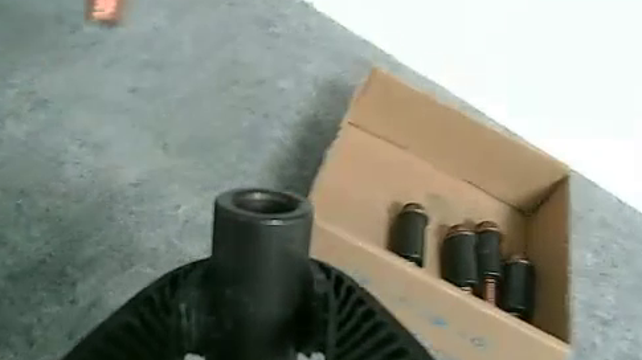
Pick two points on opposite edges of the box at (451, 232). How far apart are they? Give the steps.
Actual span ≈ 16.4 cm
Endpoints: (321, 167), (568, 290)
Span in the image = √((568 − 321)² + (290 − 167)²) = 276 px
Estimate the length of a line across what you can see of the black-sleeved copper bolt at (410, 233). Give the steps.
Actual span ≈ 2.0 cm
Endpoints: (391, 232), (424, 235)
Span in the image = √((424 − 391)² + (235 − 232)²) = 33 px
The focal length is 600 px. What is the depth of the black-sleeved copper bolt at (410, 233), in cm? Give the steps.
Depth = focal length × actual span ÷ span in the image = 600 × 2.0 ÷ 33 = 36.4 cm
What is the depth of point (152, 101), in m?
0.39
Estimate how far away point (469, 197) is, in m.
0.43
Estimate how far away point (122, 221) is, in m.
0.32
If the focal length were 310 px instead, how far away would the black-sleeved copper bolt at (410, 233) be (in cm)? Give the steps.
Depth = focal length × actual span ÷ span in the image = 310 × 2.0 ÷ 33 = 18.8 cm
